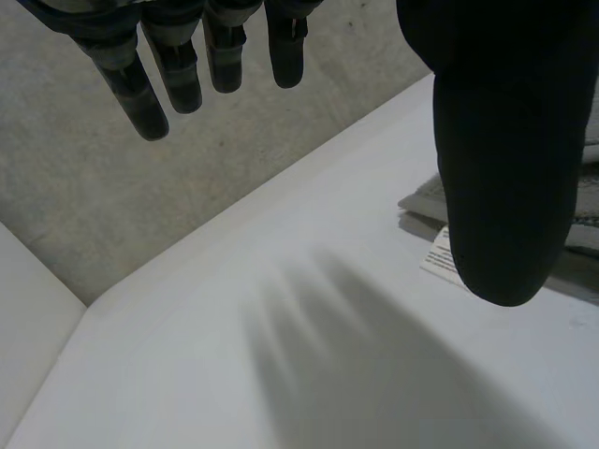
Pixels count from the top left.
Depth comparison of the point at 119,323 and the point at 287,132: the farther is the point at 287,132.
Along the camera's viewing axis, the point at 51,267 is 61.9 centimetres out.
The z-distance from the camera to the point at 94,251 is 63.1 centimetres.
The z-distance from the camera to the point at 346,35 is 65.0 centimetres.
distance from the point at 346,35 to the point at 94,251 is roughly 58.2 centimetres
